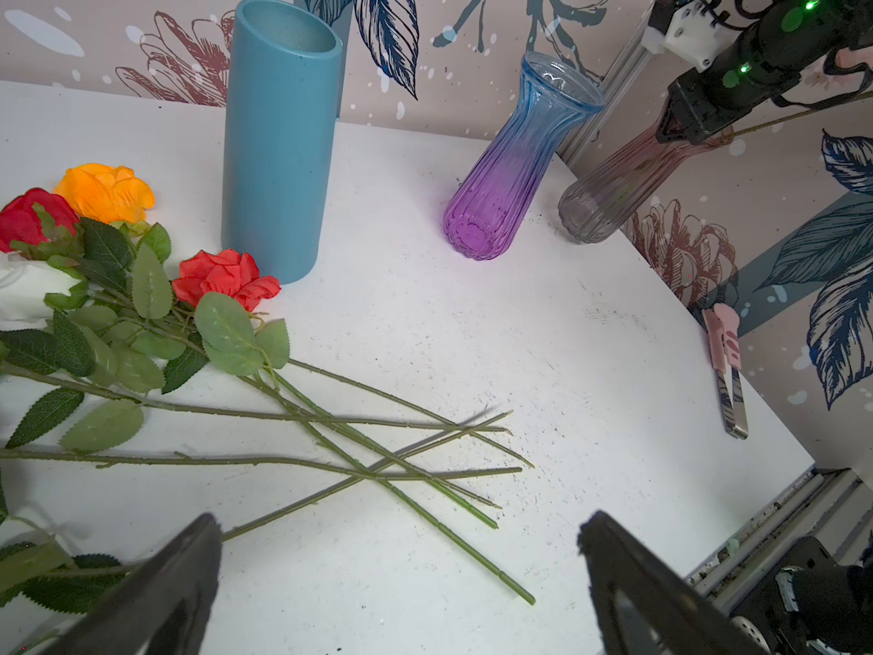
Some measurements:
Question: From the camera's view, is it untrue that the vase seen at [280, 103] is not to the left of the darker red bloom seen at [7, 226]?
Answer: no

Question: If the image is revealed gradually from the bottom up, which of the darker red bloom or the vase appears first?
Answer: the darker red bloom

Question: Which way would a fan aimed from the vase at the darker red bloom push the air, left or right as seen by the camera?
Answer: left

Question: Turn the image a quarter turn anticlockwise: which of the darker red bloom or the vase is then nearer the left-hand edge?
Answer: the vase

